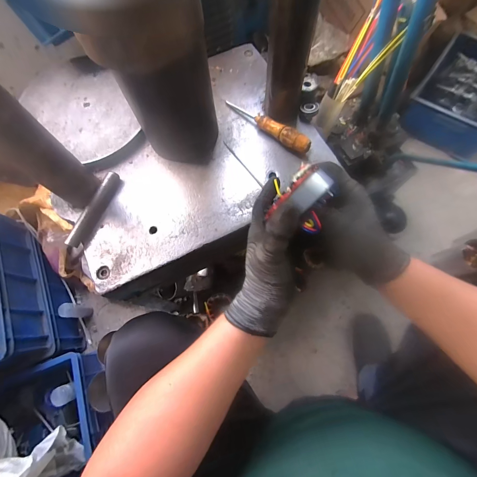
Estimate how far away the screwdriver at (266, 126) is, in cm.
47.2
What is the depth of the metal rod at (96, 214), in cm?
43.5
